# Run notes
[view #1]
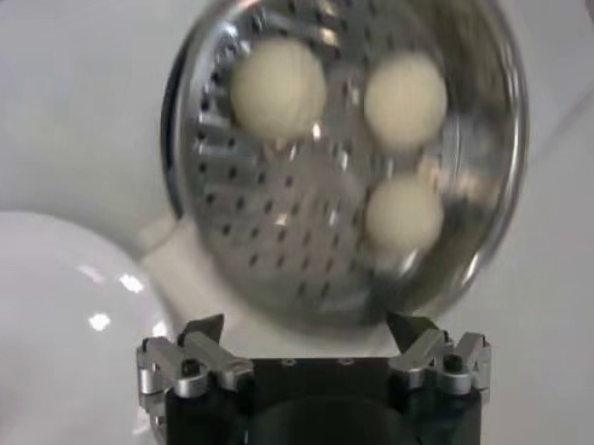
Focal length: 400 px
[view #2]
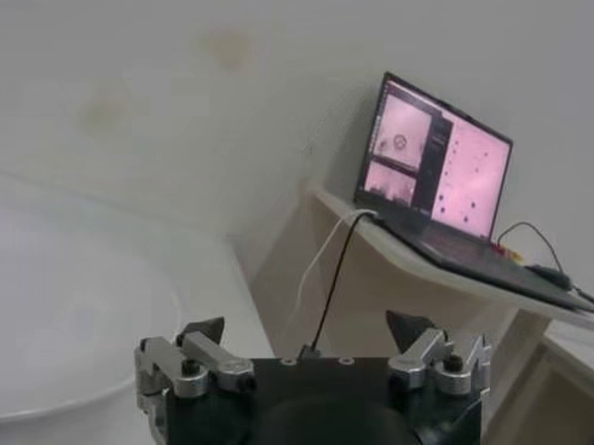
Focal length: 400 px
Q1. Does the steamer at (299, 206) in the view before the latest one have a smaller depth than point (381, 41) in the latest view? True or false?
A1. True.

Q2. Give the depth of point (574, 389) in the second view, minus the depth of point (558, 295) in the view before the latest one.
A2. 55.1 cm.

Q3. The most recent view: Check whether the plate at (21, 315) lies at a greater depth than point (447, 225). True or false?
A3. False.

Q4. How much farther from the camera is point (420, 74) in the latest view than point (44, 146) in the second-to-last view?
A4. 40.7 cm.

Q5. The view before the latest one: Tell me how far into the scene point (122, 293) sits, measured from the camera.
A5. ~41.9 cm.

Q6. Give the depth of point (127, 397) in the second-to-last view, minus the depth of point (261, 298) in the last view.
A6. -41.2 cm.

